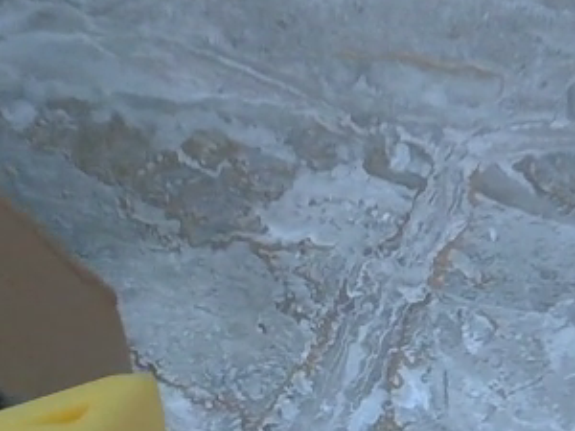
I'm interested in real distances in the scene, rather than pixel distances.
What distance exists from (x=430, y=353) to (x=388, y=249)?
3.8cm

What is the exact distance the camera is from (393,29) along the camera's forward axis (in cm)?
29.4

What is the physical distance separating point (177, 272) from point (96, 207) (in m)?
0.046

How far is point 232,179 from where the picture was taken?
0.957ft

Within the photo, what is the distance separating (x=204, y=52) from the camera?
316mm

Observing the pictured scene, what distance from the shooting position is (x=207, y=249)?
284 mm

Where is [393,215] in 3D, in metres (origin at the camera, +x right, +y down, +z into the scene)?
(0.038, 0.000, 0.268)

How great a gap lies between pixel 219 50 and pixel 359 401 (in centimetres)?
15.3

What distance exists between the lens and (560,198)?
0.829ft

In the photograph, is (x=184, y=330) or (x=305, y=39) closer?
(x=184, y=330)

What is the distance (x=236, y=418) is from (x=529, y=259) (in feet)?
0.364

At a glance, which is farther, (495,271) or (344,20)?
(344,20)

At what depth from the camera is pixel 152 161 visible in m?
0.304

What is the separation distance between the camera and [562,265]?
0.245 m

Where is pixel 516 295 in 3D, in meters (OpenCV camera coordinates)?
(0.076, 0.027, 0.247)

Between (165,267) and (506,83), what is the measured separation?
0.145 m

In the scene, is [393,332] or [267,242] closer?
[393,332]

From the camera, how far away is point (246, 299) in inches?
10.77

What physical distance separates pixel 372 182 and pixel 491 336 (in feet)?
0.226

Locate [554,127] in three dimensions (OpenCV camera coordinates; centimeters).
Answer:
(9.7, -3.2, 26.2)

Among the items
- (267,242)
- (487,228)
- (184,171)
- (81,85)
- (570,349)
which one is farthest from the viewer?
(81,85)

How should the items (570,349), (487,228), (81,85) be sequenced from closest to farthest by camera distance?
(570,349) → (487,228) → (81,85)

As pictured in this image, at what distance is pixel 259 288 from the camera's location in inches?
10.76
